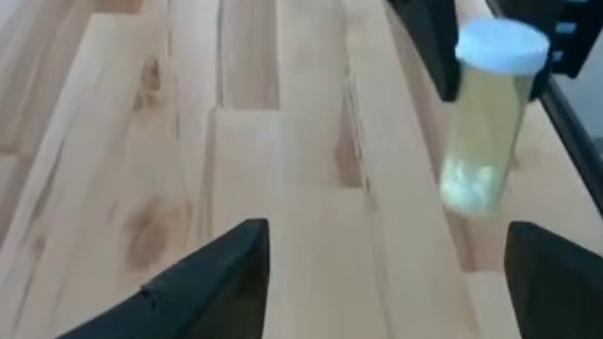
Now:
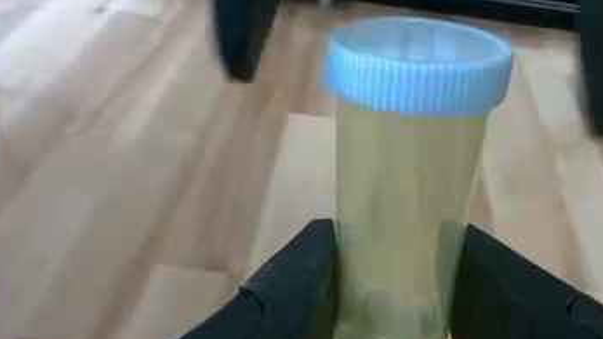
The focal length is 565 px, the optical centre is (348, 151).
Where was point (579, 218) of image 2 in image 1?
[359, 81]
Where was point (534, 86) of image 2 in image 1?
out of view
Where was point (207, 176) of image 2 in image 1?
[4, 75]
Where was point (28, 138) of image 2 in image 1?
out of view
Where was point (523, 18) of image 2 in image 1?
out of view
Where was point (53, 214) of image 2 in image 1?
out of view
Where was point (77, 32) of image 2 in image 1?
out of view
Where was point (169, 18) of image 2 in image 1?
out of view
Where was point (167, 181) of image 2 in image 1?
out of view
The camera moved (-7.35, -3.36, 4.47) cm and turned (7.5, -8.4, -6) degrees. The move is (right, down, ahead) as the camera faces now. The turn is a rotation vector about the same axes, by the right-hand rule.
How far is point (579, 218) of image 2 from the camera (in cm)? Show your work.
In image 1: (359, 81)
Lens distortion: small
Corrected for the turn = (359, 81) rotated by (-7.5, 8.4, 6) degrees = (446, 161)
Disparity in x = 446 - 579 = -133 px
Pixels from centre = 446 - 348 = 98 px
Depth = (focal length * move right - pixels from centre * move ahead) / disparity = (565 * (-7.35) - 98 * 4.47) / (-133) = (-4152.75 - 438.06) / (-133) = -4590.81 / (-133) = 34.5 cm
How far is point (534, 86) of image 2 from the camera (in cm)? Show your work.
In image 1: out of view, so can't triangulate
Depth: about 46.5 cm
